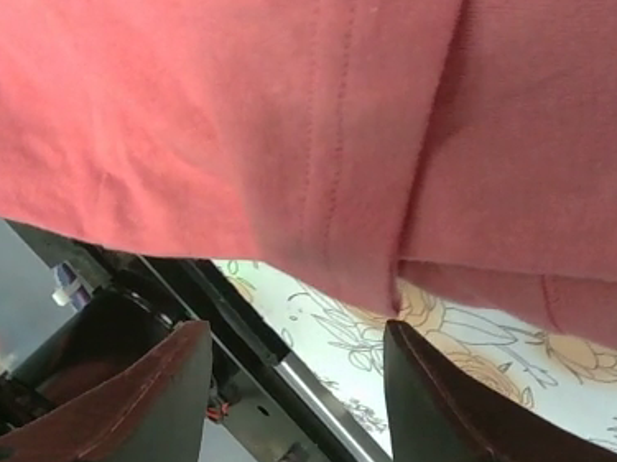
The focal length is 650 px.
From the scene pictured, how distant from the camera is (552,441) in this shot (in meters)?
0.079

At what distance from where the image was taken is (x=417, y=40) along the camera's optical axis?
10.5 centimetres

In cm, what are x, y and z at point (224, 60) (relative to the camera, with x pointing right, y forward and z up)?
(-1.7, 12.9, 3.4)

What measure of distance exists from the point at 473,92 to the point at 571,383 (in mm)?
85

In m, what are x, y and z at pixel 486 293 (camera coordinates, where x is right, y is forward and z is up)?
(0.036, 0.131, -0.013)

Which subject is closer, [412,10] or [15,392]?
[412,10]

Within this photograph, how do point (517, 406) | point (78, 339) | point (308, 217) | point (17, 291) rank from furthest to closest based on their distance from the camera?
point (17, 291) → point (78, 339) → point (308, 217) → point (517, 406)

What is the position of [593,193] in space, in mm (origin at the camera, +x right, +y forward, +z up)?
(46, 104, 6)

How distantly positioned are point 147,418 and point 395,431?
60 millimetres

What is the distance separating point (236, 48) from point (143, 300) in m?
0.147

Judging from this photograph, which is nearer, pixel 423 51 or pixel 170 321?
pixel 423 51

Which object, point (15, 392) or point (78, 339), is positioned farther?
point (78, 339)

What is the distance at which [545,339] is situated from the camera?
15.2cm

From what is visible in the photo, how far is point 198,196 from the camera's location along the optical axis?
187 mm

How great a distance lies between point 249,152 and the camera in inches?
5.67

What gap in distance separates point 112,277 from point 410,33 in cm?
20.9

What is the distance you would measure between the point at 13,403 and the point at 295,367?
10.0 cm

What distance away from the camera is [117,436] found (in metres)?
0.080

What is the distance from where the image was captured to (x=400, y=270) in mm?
147

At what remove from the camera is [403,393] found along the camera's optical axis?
121 mm

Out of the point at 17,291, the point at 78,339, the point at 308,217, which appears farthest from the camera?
the point at 17,291

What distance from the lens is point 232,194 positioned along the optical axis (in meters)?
0.181
